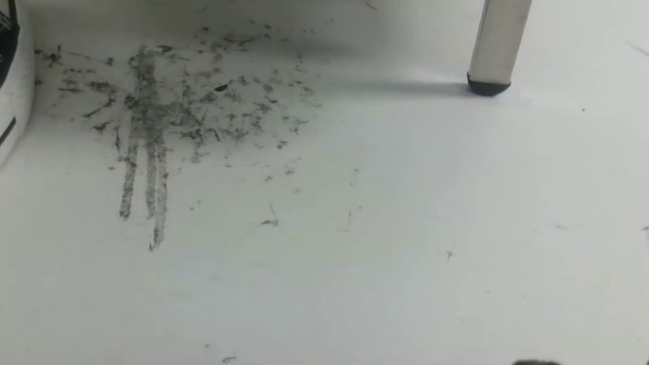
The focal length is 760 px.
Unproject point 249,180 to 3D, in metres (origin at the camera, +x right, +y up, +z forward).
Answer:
(-0.033, 0.001, 0.329)

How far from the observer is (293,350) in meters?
0.26

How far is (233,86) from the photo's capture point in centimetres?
38.3

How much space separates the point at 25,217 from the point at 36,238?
1.3cm

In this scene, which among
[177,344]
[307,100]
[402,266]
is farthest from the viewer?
[307,100]

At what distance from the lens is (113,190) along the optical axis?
316 mm

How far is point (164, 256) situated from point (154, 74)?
0.13 metres

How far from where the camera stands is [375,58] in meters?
0.42

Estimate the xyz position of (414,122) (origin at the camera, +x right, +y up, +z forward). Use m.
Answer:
(0.044, 0.029, 0.373)

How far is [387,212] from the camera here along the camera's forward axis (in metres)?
0.32

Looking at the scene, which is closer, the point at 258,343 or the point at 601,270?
the point at 258,343

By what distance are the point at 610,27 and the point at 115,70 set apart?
28.8 cm

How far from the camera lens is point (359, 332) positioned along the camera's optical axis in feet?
0.89

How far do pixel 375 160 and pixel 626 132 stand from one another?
0.429ft

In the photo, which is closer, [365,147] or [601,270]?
[601,270]

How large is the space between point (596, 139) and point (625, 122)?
0.082 feet

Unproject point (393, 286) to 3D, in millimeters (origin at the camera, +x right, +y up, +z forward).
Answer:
(27, -40, 288)

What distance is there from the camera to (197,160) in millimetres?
336

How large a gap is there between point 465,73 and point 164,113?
16.1 centimetres

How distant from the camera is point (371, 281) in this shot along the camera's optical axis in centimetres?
28.9

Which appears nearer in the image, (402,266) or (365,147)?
(402,266)

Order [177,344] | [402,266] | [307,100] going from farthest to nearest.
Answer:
1. [307,100]
2. [402,266]
3. [177,344]

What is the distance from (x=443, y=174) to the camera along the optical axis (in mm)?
344
